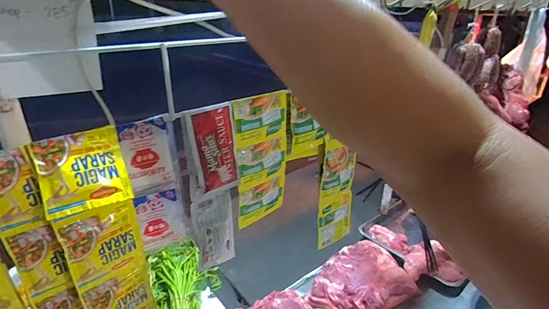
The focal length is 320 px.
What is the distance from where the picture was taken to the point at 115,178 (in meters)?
0.297

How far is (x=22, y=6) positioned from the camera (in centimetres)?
24.7

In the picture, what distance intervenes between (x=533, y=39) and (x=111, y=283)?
1514 mm

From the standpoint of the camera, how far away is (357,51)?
18.4 cm

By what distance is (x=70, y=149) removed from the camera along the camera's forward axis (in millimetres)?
280

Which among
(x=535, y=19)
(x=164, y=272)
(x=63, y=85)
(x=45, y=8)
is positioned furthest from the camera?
(x=535, y=19)

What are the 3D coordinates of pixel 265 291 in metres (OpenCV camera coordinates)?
(-0.052, 0.835, 1.943)

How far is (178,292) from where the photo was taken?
2.987 feet

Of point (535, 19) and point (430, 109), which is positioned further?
point (535, 19)

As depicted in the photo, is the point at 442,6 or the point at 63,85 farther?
the point at 442,6

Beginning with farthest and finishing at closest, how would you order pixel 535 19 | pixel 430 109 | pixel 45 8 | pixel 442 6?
pixel 535 19 → pixel 442 6 → pixel 45 8 → pixel 430 109

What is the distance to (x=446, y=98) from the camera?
189mm

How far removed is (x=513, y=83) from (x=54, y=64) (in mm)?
1253

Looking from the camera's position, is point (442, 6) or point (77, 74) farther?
point (442, 6)

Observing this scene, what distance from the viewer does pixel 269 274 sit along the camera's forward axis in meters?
1.937

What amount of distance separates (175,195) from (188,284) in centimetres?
68.4

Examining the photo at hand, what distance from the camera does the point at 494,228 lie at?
6.96 inches

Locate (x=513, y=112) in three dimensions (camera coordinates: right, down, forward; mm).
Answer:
(778, -137, 1035)

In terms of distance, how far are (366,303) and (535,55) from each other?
1.142 metres

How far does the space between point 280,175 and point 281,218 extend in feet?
4.651

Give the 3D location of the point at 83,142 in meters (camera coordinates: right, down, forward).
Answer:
(-0.173, -0.011, 0.287)

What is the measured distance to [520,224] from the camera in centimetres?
16.7

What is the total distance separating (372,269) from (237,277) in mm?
1231
